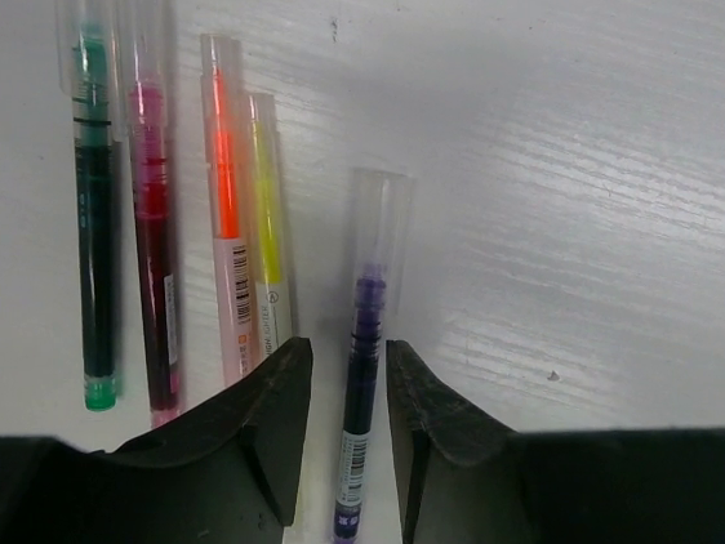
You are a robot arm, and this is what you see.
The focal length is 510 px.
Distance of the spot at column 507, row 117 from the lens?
The depth is 13.8 cm.
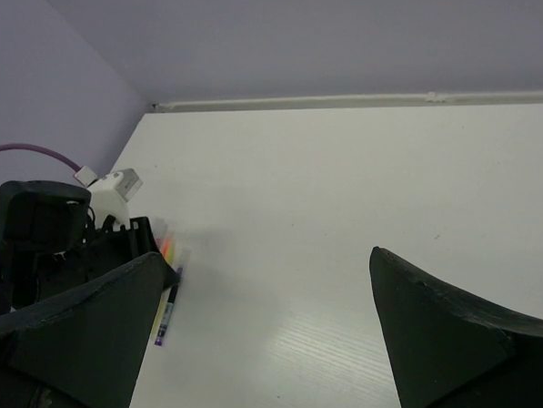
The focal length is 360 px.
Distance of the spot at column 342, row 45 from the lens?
The depth is 47.8 cm.
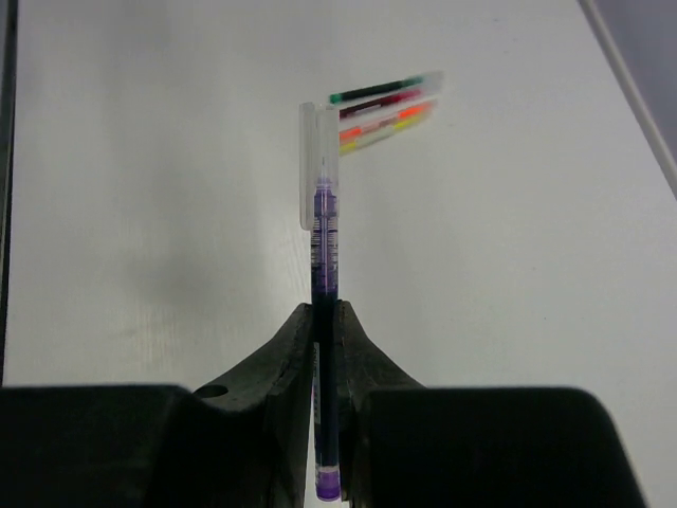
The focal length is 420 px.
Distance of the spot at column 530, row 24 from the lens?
The depth is 52.5 cm.
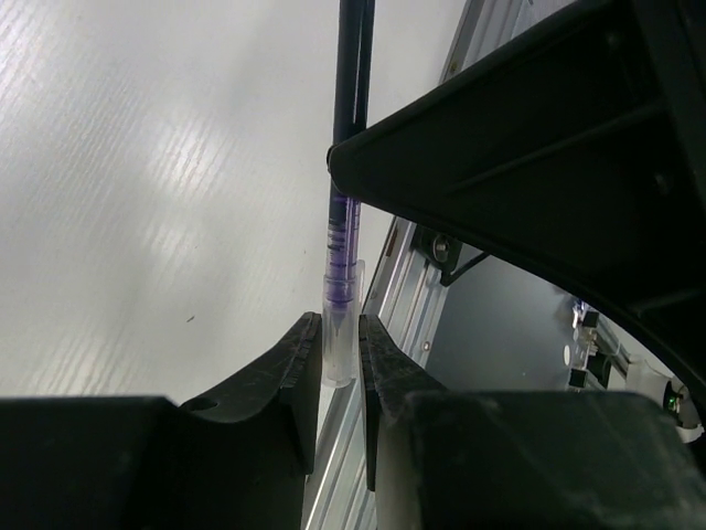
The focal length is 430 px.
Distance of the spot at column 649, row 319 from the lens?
The depth is 9.4 cm.
